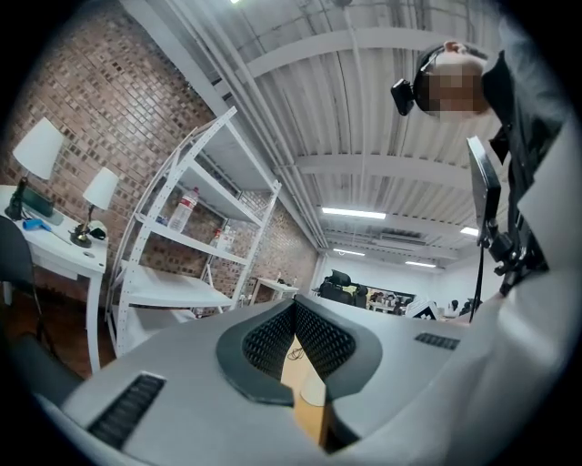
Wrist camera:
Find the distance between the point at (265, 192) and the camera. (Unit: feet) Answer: Close to 7.3 feet.
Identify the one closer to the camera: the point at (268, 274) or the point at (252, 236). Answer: That would be the point at (252, 236).
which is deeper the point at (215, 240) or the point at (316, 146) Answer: The point at (316, 146) is further away.
